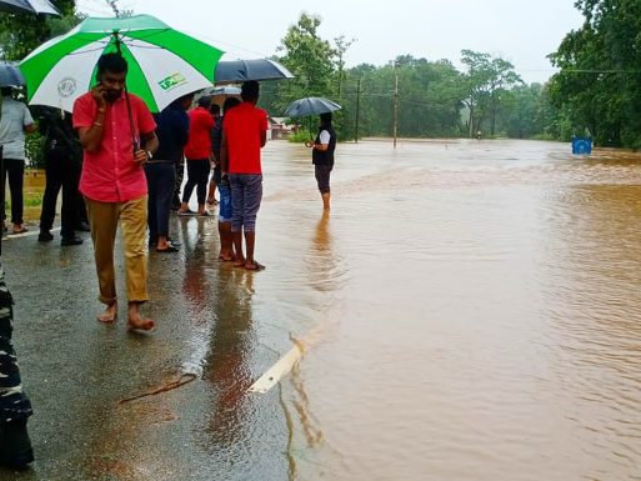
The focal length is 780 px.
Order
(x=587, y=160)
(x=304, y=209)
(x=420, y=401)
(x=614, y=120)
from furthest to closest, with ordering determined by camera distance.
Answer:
(x=614, y=120)
(x=587, y=160)
(x=304, y=209)
(x=420, y=401)

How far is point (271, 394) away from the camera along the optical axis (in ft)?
14.3

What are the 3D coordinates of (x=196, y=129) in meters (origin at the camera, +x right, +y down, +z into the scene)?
(-1.62, -1.46, 10.42)

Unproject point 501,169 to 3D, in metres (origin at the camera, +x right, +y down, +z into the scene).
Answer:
(6.23, -2.45, 26.70)

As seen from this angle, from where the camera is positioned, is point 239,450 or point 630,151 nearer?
point 239,450

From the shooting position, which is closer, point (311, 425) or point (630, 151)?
point (311, 425)

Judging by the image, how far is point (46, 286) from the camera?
6759mm

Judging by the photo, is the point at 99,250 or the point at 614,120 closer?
the point at 99,250

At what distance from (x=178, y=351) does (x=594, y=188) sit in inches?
626

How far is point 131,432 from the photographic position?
148 inches

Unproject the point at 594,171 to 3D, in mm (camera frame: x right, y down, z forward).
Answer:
(9295, -2335, 26241)

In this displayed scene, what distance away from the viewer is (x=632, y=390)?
4412 mm

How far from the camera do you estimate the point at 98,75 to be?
16.4 feet

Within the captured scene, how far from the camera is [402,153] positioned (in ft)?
138

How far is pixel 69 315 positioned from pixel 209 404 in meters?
2.14

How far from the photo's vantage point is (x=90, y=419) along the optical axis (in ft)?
12.9

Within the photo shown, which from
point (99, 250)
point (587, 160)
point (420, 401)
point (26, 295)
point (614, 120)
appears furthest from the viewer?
point (614, 120)

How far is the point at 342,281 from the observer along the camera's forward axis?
734 centimetres

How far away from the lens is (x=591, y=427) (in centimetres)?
390

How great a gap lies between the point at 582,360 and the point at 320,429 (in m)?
2.01

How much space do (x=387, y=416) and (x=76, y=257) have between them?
486cm

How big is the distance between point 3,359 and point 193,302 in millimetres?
3037

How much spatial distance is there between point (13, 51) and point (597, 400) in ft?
53.2
